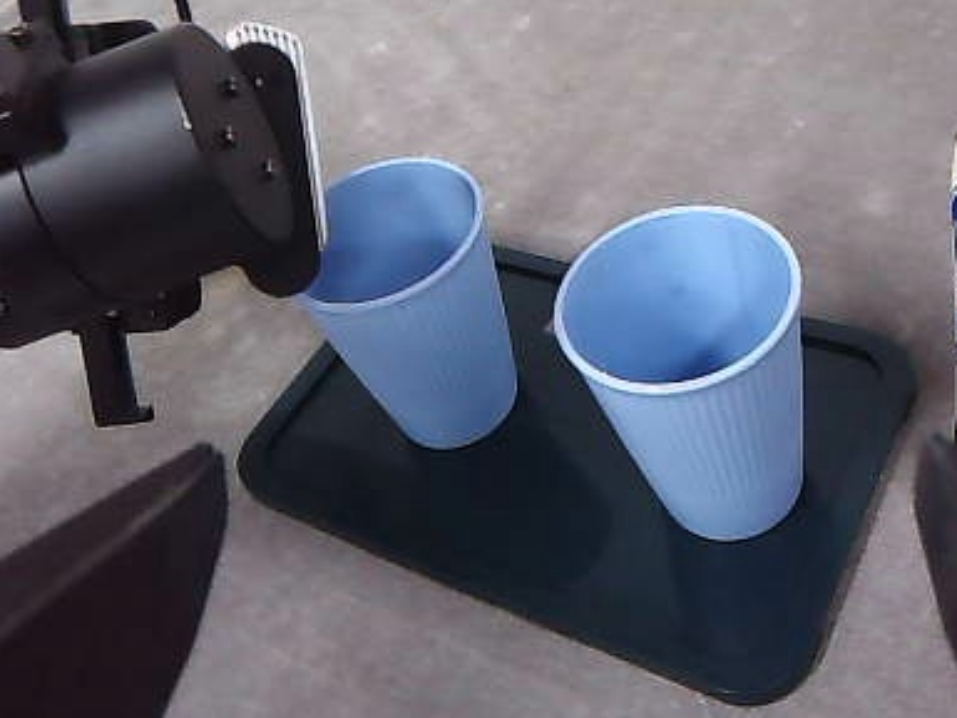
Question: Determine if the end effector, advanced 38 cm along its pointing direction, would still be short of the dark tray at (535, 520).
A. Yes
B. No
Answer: B. No

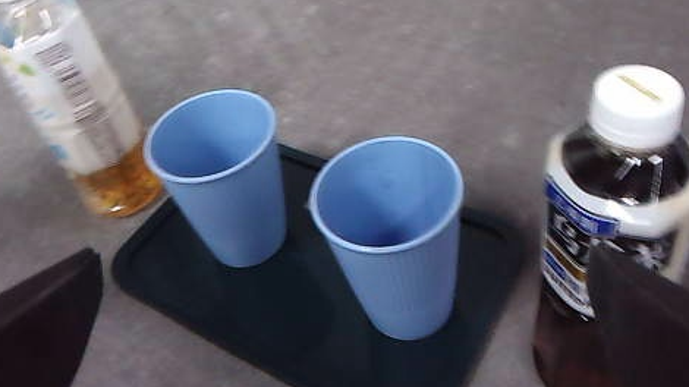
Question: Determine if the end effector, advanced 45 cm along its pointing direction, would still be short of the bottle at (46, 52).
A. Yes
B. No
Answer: B. No

